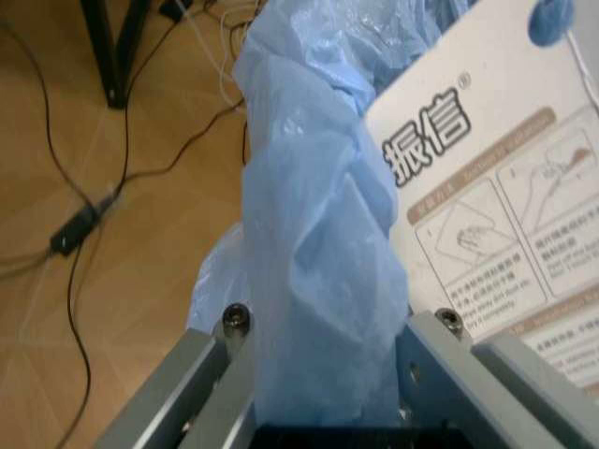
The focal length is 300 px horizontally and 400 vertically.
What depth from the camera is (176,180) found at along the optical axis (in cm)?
104.7

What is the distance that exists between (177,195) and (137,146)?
0.209 metres

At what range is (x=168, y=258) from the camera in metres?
0.933

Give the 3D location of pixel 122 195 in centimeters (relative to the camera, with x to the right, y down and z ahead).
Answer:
(-56.6, -8.5, 97.3)

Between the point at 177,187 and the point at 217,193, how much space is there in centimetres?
13.3

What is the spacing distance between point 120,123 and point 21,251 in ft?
1.410

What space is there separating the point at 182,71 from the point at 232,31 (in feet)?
1.020

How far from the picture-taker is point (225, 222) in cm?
103.0

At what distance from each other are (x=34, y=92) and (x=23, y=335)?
0.665m

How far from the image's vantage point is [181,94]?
3.932 ft

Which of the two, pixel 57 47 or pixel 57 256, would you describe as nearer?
pixel 57 256

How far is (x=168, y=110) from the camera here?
3.788 feet

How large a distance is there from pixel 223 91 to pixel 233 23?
34.8 centimetres

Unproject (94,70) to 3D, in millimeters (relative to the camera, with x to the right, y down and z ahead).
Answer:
(-773, -456, 1140)

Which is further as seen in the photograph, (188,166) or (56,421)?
(188,166)

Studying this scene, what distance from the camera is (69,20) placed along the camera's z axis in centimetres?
121.3

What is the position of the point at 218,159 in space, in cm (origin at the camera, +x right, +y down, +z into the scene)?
(-29.5, -19.8, 112.5)

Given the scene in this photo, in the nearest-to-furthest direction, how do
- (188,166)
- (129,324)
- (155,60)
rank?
(129,324) → (188,166) → (155,60)

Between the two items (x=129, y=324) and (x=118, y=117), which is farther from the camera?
(x=118, y=117)

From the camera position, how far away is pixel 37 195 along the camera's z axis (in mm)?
907

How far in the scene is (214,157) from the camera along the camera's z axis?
112.4 cm

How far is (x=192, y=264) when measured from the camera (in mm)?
943

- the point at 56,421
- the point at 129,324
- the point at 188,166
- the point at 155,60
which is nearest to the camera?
the point at 56,421
